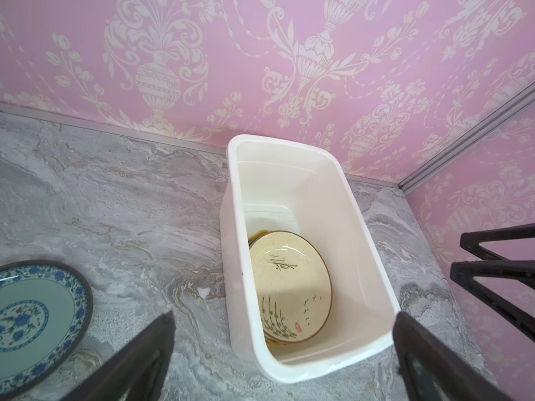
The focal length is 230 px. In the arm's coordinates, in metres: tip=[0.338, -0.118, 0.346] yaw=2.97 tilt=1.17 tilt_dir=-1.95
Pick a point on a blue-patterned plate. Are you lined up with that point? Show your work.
Blue-patterned plate: pixel (28, 301)
Going straight down, the gripper lands at: (183, 368)
Offset right in the picture ≈ -0.211 m
Offset up in the picture ≈ 0.067 m
Picture right, in the arm's axes = (cos(yaw), sin(yaw)) = (cos(2.97), sin(2.97)) = (-0.985, 0.171)
Picture up, in the arm's axes = (-sin(yaw), cos(yaw)) = (-0.171, -0.985)
Move = offset right * picture right + offset up * picture up = -0.211 * (-0.985, 0.171) + 0.067 * (-0.171, -0.985) = (0.196, -0.102) m
New position = tip + move = (0.338, -0.118) + (0.196, -0.102) = (0.534, -0.220) m
Length of the move = sqrt(0.196^2 + (-0.102)^2) = 0.221 m
Lined up (within 0.02 m)? 0.221 >= 0.02, so no
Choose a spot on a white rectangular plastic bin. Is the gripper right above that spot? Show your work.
White rectangular plastic bin: pixel (287, 189)
Going straight down, the gripper lands at: (183, 368)
Offset right in the picture ≈ 0.144 m
Offset up in the picture ≈ 0.313 m
Picture right, in the arm's axes = (cos(yaw), sin(yaw)) = (cos(2.97), sin(2.97)) = (-0.985, 0.171)
Picture up, in the arm's axes = (-sin(yaw), cos(yaw)) = (-0.171, -0.985)
Move = offset right * picture right + offset up * picture up = 0.144 * (-0.985, 0.171) + 0.313 * (-0.171, -0.985) = (-0.195, -0.284) m
New position = tip + move = (0.338, -0.118) + (-0.195, -0.284) = (0.143, -0.402) m
Length of the move = sqrt((-0.195)^2 + (-0.284)^2) = 0.345 m
Lined up (within 0.02 m)? 0.345 >= 0.02, so no
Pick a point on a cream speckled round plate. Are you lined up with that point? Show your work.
Cream speckled round plate: pixel (289, 268)
Going straight down, the gripper lands at: (183, 368)
Offset right in the picture ≈ 0.151 m
Offset up in the picture ≈ 0.145 m
Picture right, in the arm's axes = (cos(yaw), sin(yaw)) = (cos(2.97), sin(2.97)) = (-0.985, 0.171)
Picture up, in the arm's axes = (-sin(yaw), cos(yaw)) = (-0.171, -0.985)
Move = offset right * picture right + offset up * picture up = 0.151 * (-0.985, 0.171) + 0.145 * (-0.171, -0.985) = (-0.174, -0.117) m
New position = tip + move = (0.338, -0.118) + (-0.174, -0.117) = (0.164, -0.235) m
Length of the move = sqrt((-0.174)^2 + (-0.117)^2) = 0.210 m
Lined up (within 0.02 m)? 0.210 >= 0.02, so no
